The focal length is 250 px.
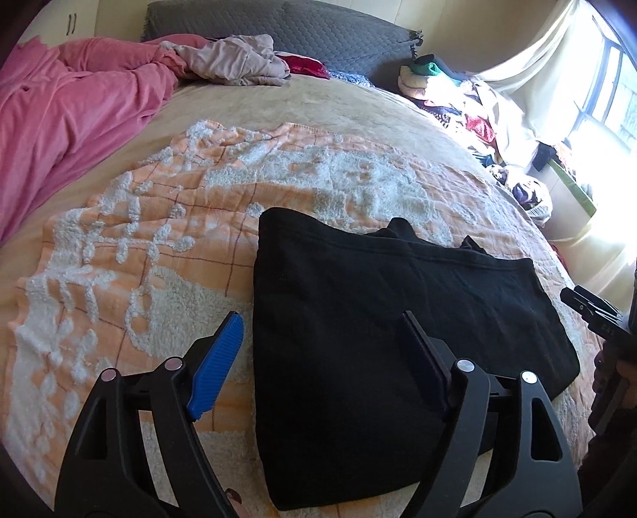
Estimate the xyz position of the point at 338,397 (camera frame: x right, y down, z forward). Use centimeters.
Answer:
(1.3, 8.6, 13.0)

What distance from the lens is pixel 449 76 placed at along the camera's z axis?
1191 mm

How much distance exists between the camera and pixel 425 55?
1.218m

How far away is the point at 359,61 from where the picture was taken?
1388 mm

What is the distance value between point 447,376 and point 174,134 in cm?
51.6

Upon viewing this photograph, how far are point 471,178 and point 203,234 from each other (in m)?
0.662

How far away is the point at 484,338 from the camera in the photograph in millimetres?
189

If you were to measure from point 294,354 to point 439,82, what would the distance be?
1.788 m

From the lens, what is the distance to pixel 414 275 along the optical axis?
22.6 cm

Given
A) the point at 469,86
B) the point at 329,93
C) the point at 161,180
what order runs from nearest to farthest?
the point at 161,180, the point at 329,93, the point at 469,86

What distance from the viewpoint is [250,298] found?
0.186 m

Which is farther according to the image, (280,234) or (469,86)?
(469,86)

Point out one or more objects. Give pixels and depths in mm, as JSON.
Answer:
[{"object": "folded black garment", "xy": [378, 299], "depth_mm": 195}]

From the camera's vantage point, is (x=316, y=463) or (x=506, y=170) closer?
(x=316, y=463)

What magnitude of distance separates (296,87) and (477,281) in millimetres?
959

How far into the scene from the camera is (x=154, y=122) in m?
0.405

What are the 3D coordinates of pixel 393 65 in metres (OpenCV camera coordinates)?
(0.587, -1.461, 1.419)

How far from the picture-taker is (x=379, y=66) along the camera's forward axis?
142.4 cm
